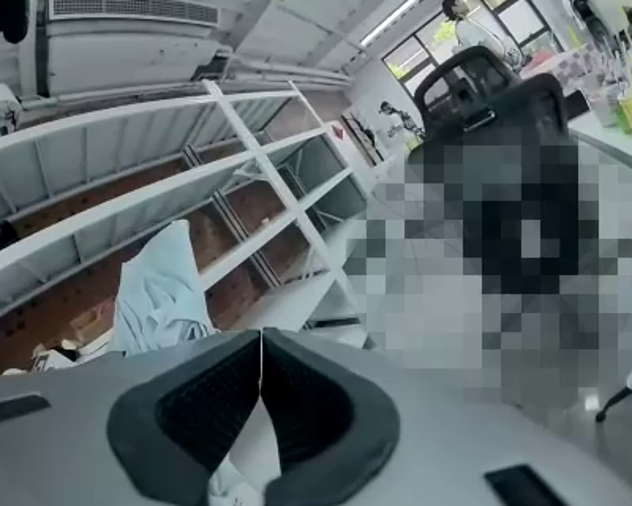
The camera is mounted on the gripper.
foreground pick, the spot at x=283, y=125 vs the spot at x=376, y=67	the spot at x=283, y=125
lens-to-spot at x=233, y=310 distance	154 cm
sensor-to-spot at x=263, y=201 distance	198 cm
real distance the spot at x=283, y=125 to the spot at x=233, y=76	80 cm
